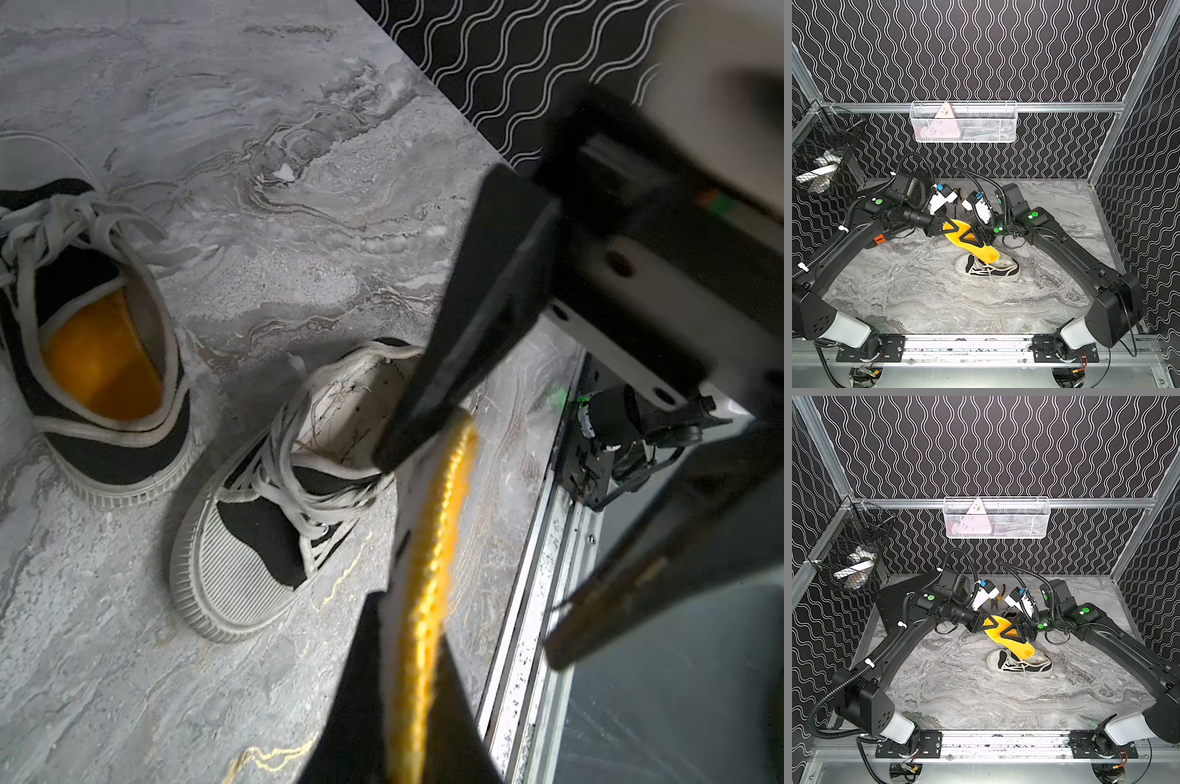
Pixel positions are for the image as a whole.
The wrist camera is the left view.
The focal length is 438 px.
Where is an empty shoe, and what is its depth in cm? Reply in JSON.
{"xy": [290, 488], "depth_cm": 26.2}
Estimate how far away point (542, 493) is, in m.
0.467
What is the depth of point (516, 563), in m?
0.425
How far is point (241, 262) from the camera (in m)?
0.378
